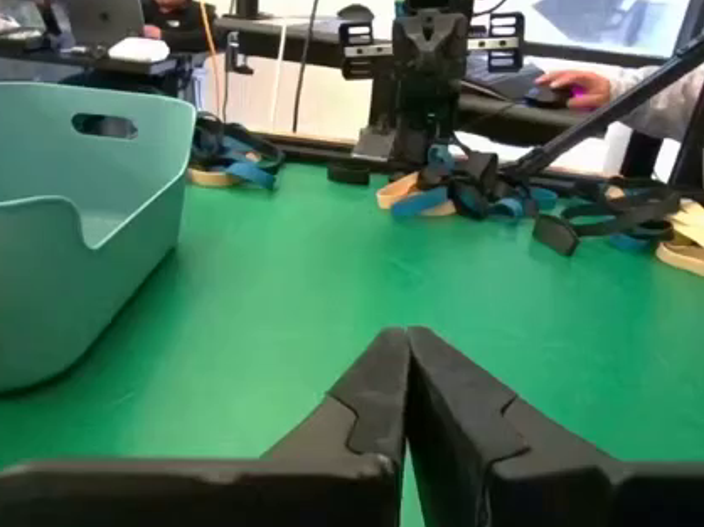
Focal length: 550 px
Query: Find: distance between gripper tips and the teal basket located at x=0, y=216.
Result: Around 0.219 meters, I'd say.
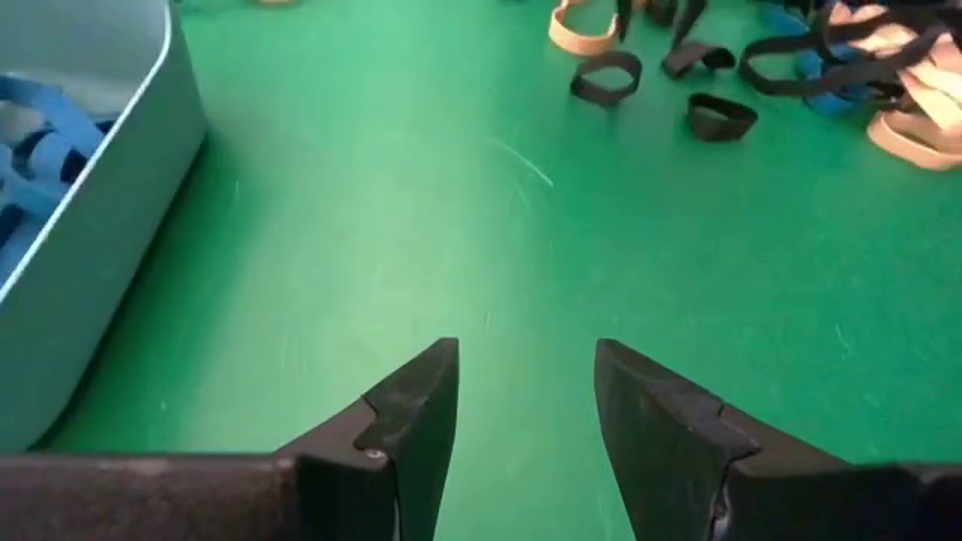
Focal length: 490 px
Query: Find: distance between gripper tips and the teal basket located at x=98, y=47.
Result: Around 0.338 meters, I'd say.
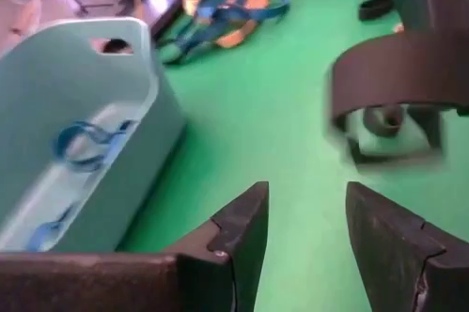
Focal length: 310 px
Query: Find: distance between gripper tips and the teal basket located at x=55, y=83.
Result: Around 0.392 meters, I'd say.
